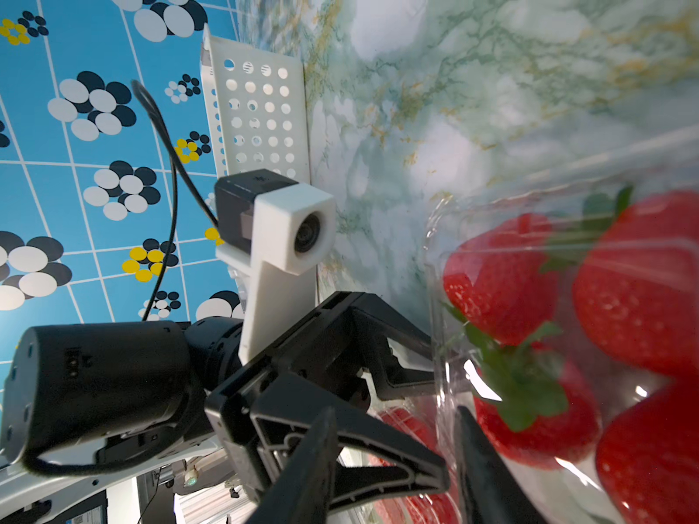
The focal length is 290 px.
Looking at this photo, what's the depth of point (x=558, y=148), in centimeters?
around 9.0 cm

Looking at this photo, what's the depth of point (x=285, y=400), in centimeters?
around 13.0 cm

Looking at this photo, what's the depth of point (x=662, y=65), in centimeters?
around 6.5 cm

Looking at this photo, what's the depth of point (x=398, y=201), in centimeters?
around 17.8 cm

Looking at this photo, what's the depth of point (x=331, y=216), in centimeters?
around 13.7 cm

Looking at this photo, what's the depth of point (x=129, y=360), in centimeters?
around 17.6 cm

